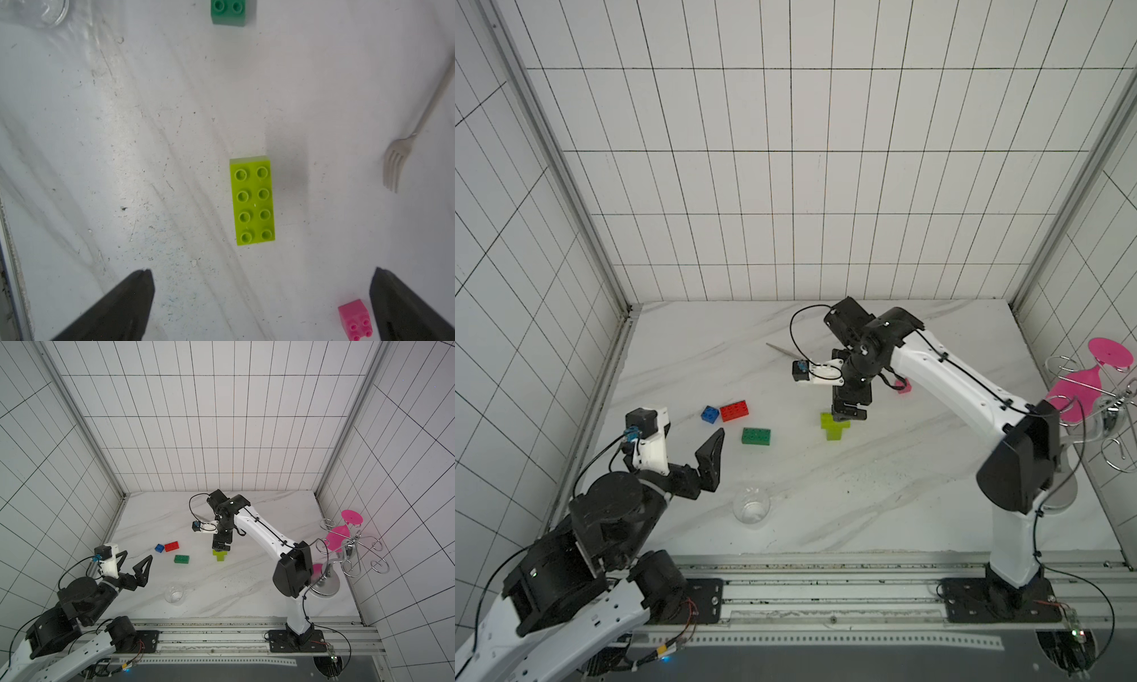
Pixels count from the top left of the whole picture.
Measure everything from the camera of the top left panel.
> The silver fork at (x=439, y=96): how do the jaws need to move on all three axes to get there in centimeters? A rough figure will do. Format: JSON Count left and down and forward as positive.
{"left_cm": -20, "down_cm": -2, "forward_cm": 20}
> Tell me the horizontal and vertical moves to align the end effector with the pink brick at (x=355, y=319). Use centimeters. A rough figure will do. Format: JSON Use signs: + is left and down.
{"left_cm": -11, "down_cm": 21}
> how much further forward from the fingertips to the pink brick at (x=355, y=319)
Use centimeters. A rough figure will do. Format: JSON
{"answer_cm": 10}
